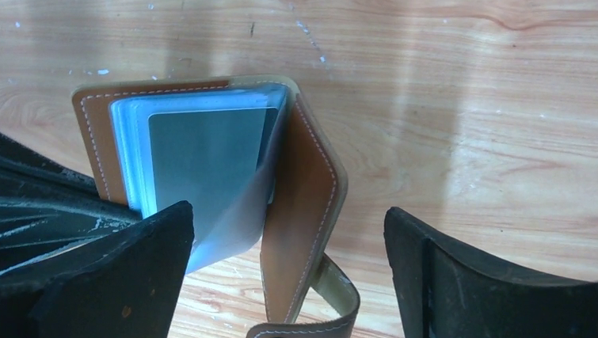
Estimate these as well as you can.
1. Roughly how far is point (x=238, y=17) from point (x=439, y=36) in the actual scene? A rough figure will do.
approx. 10 cm
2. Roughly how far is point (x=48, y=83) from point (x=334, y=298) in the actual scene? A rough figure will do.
approx. 23 cm
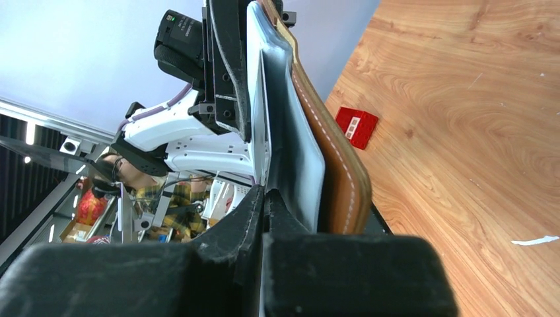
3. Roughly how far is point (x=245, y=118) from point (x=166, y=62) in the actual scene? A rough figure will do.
approx. 18 cm
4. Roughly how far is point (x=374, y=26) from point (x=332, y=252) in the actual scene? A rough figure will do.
approx. 70 cm
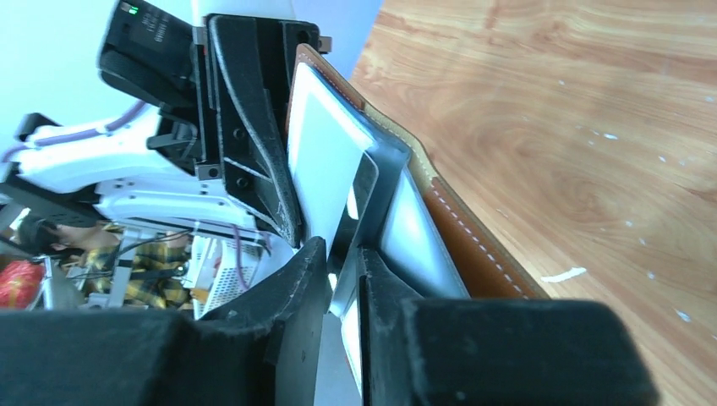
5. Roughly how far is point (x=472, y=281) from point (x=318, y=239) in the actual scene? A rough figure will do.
approx. 7 cm
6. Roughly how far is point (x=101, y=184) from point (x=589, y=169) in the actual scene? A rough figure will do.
approx. 52 cm
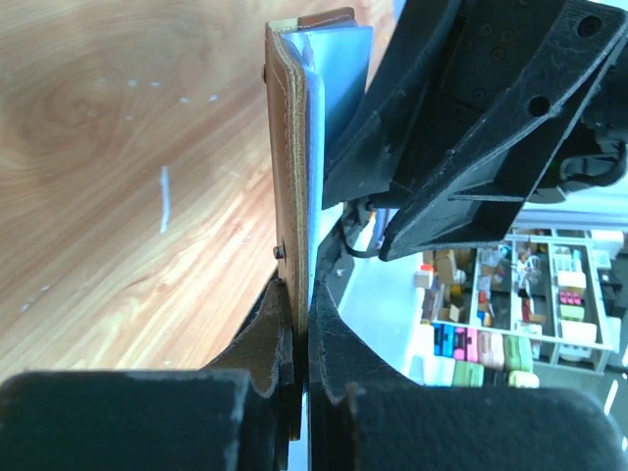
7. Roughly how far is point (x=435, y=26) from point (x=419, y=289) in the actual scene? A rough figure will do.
approx. 84 cm
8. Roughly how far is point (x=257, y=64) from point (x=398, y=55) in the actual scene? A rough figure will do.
approx. 13 cm
